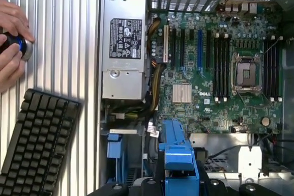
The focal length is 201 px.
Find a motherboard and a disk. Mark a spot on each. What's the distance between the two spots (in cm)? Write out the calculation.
Motherboard: pixel (223, 65), depth ≈ 48.0 cm
Disk: pixel (178, 154), depth ≈ 11.2 cm
Gap across the image ≈ 16.7 cm
Depth gap = 48.0 − 11.2 = 36.8 cm
Distance = √(gap across the image² + depth gap²) = √(16.7² + 36.8²) = 40.4 cm
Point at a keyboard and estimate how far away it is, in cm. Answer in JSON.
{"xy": [36, 147], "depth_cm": 44.4}
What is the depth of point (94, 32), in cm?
48.7
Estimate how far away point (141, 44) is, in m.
0.32
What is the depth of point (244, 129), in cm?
48.4
